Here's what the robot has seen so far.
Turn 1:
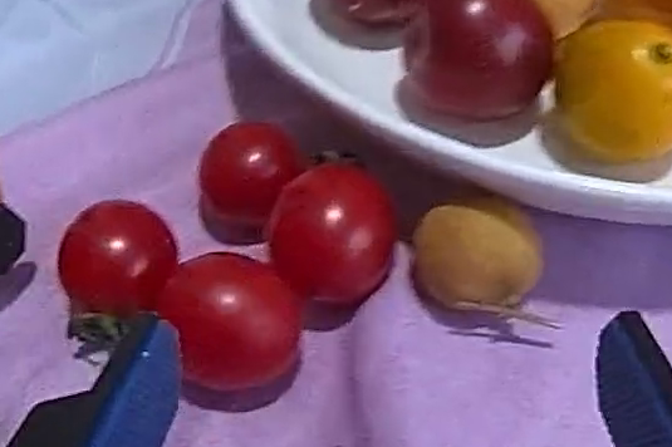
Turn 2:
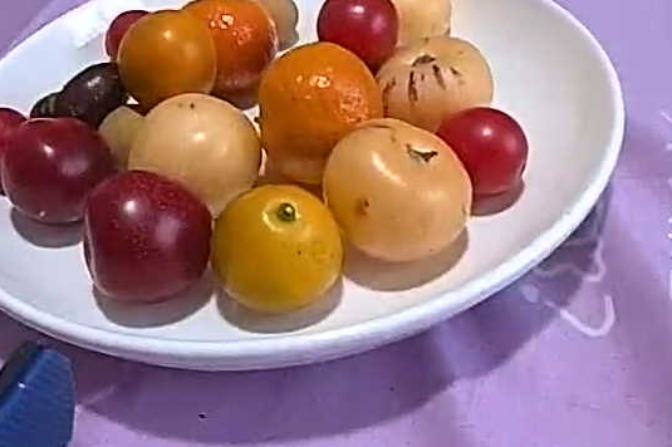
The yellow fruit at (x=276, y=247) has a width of 3.8 cm.
